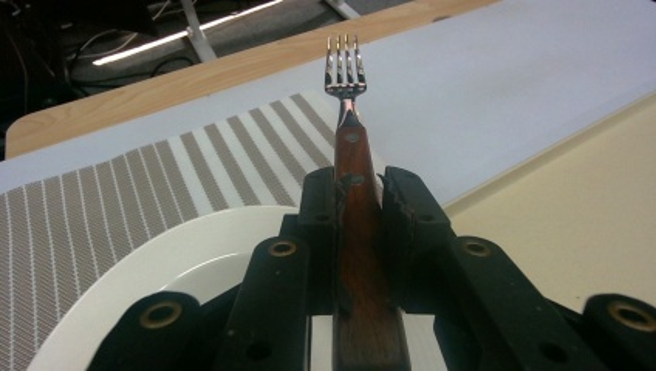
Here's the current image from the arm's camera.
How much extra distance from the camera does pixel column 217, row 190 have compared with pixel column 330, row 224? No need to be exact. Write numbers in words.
seven inches
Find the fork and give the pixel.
column 348, row 146
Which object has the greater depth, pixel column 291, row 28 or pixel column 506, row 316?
pixel column 291, row 28
